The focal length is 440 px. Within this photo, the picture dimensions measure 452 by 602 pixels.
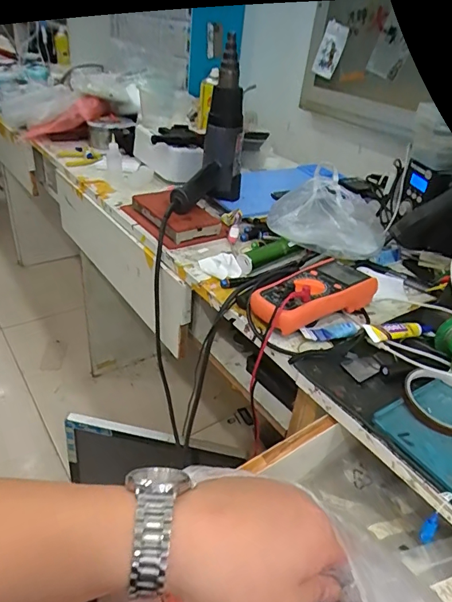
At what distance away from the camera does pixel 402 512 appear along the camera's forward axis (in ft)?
1.655

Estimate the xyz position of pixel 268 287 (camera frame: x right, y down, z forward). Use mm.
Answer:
(60, -19, 620)

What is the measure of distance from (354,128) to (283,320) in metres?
0.843

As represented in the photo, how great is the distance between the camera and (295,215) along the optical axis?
0.761 meters

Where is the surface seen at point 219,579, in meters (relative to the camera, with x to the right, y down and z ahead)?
(-0.003, 0.148, 0.234)

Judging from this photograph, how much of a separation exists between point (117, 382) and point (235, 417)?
1.471ft

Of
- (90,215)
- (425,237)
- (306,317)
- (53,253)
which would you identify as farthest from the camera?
(53,253)

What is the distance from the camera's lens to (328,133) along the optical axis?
4.279ft

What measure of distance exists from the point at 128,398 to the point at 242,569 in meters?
1.448

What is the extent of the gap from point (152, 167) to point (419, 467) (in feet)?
2.797

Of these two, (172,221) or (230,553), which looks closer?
(230,553)

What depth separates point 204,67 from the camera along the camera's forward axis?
141.3 centimetres

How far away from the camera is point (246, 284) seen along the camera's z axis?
66.3cm

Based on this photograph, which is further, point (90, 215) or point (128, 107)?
point (128, 107)

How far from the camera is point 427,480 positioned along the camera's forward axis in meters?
0.423

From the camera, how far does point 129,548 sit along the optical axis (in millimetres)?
232

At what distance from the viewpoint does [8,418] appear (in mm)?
1733

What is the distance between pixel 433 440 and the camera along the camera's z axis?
45.1cm

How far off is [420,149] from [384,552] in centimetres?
71.3

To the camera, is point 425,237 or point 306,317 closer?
point 306,317

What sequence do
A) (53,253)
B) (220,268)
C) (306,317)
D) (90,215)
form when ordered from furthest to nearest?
1. (53,253)
2. (90,215)
3. (220,268)
4. (306,317)

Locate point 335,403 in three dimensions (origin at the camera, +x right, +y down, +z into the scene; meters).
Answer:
(0.125, 0.118, 0.503)

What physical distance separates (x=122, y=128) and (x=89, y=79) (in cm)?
19.2
